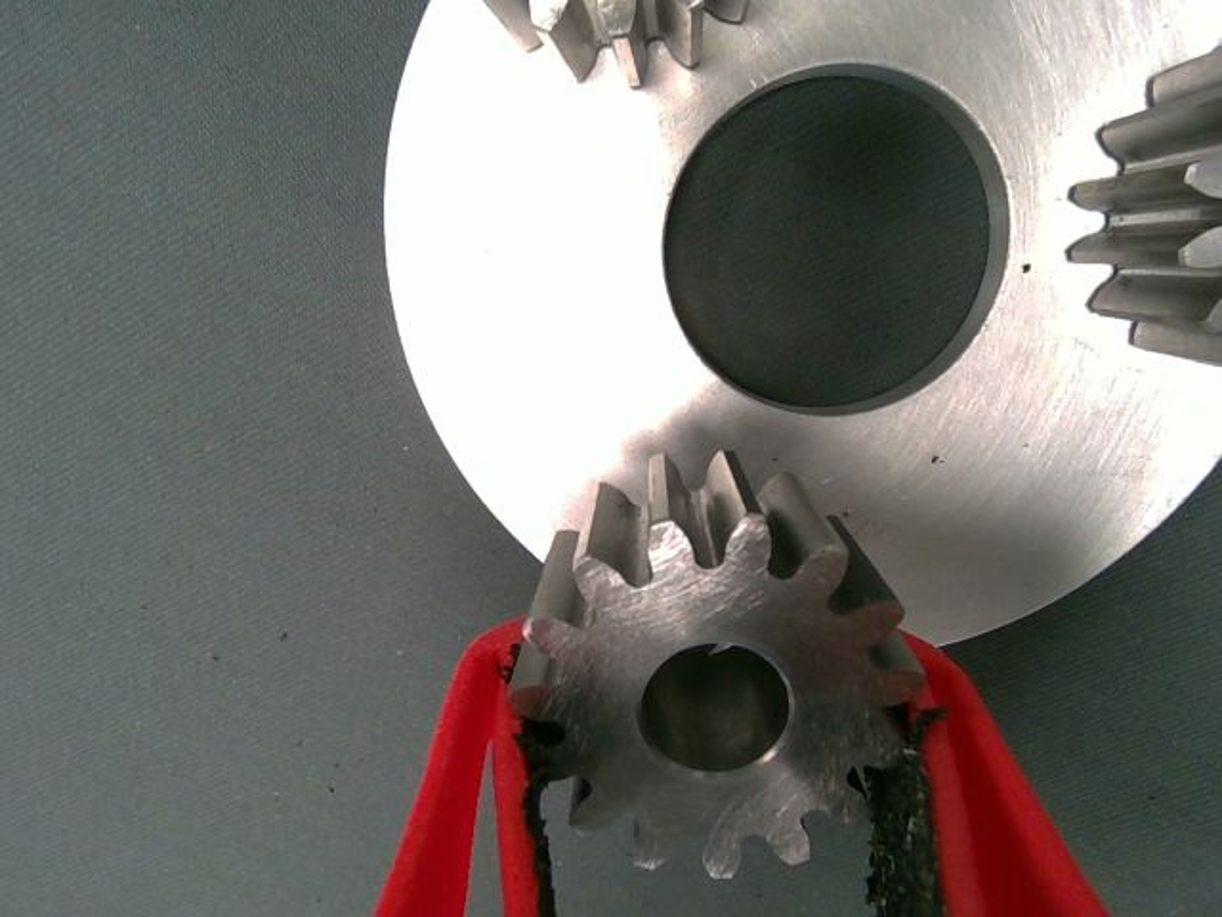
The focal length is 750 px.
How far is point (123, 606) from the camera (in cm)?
14.1
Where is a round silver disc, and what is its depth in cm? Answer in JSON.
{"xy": [554, 308], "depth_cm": 11.6}
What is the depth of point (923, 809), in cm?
7.2
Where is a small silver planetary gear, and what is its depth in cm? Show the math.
Position in the image: (711, 660)
Edges: (588, 523), (816, 811)
Size in the image = √((816 - 588)² + (811 - 523)²) = 367 px
Real size ≈ 3.9 cm
Distance = focal length × real size / size in the image = 750 × 3.9 / 367 = 8.0 cm
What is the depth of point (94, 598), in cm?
14.1
